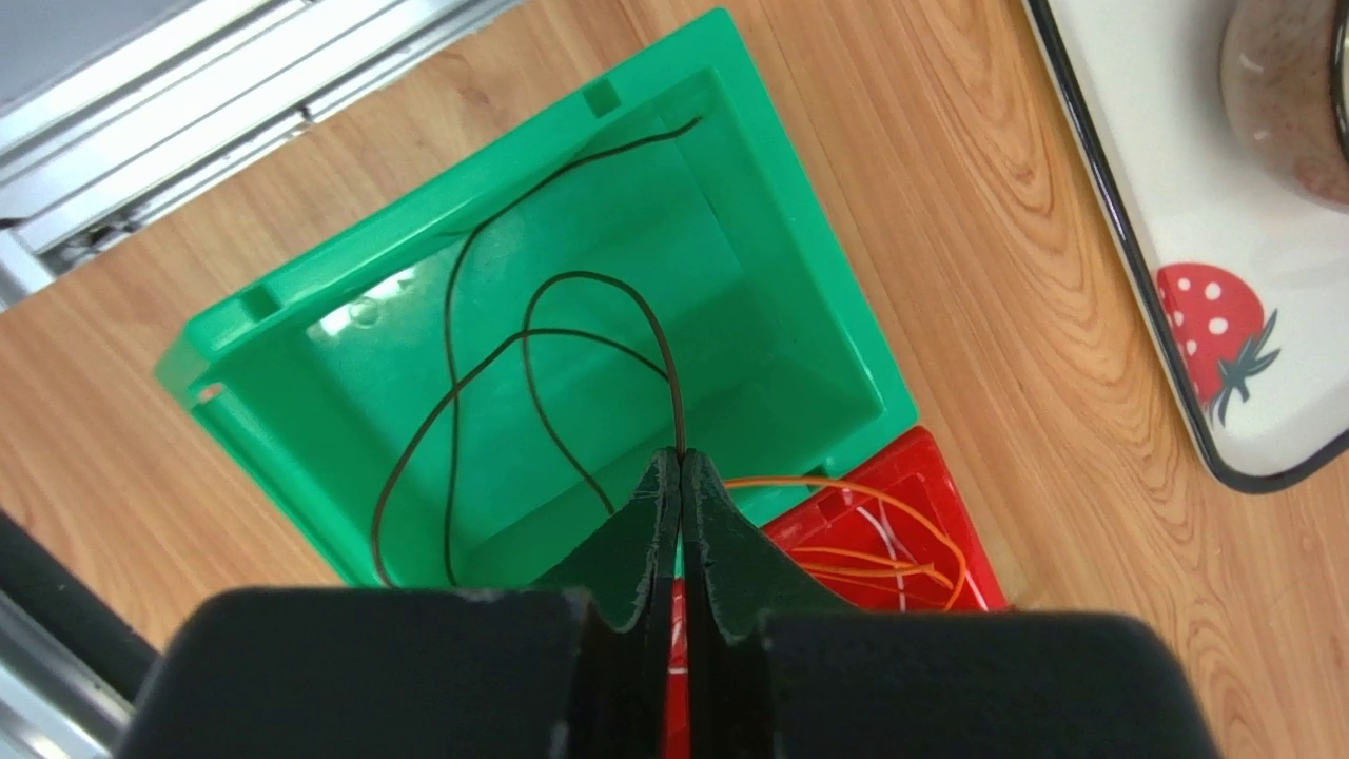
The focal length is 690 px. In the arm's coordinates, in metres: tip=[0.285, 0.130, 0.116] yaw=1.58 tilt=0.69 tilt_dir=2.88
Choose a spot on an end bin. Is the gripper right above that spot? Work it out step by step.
End bin: pixel (794, 238)
Going straight down, the gripper lands at: (620, 376)
Offset right in the picture: about 0.034 m
Offset up in the picture: about 0.050 m
Picture right, in the arm's axes = (cos(yaw), sin(yaw)) = (cos(1.58), sin(1.58)) = (-0.009, 1.000)
Picture up, in the arm's axes = (-sin(yaw), cos(yaw)) = (-1.000, -0.009)
Move = offset right * picture right + offset up * picture up = 0.034 * (-0.009, 1.000) + 0.050 * (-1.000, -0.009) = (-0.050, 0.034) m
Goal = tip + move = (0.285, 0.130) + (-0.050, 0.034) = (0.235, 0.164) m
Distance to move = sqrt((-0.050)^2 + 0.034^2) = 0.060 m
Lined up (within 0.02 m)? 0.060 >= 0.02, so no
